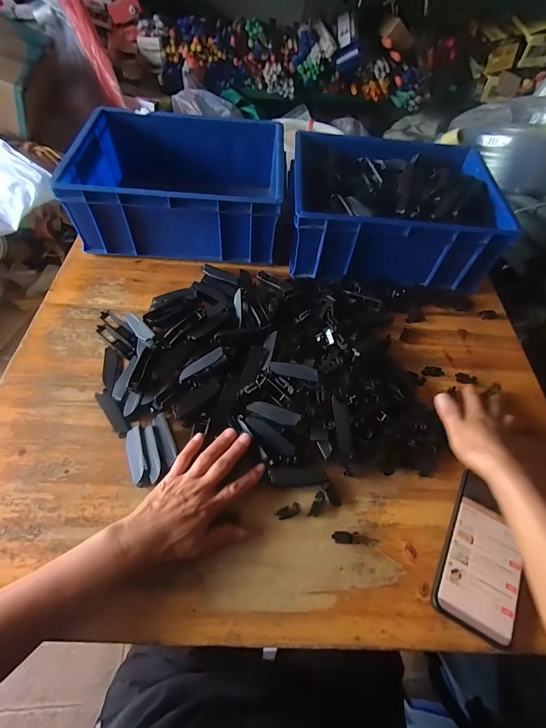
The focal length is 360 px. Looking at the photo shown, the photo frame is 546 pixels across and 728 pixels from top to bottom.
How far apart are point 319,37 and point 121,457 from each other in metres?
1.850

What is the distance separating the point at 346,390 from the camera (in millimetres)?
458

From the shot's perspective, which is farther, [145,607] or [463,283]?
[463,283]

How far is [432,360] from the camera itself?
0.537 meters

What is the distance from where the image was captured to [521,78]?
156.8 centimetres

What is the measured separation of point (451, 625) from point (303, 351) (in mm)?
338

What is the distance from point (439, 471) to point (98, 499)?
40.1cm

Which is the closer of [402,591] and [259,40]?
[402,591]

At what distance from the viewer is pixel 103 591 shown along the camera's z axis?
32.1 cm

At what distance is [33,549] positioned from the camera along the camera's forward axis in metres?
0.366

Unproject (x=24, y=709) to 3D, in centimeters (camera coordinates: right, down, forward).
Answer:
(-56.0, 77.9, 81.7)

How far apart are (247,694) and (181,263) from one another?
1.923 feet

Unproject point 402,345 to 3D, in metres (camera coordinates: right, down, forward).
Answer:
(0.196, -0.029, 0.547)

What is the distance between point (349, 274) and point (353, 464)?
1.039ft

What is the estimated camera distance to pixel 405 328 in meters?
0.570

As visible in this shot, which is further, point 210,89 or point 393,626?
point 210,89

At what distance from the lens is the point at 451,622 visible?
35.7 cm

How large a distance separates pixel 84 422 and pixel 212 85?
1.710m

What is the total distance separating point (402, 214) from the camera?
1.830 feet

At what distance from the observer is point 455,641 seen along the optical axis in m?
0.350

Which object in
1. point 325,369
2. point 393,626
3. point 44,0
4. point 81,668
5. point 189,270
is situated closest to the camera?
point 393,626

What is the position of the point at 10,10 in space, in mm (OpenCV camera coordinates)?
(-1007, -1356, 1369)

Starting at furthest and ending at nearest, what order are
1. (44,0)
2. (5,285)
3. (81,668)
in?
(44,0) > (5,285) > (81,668)
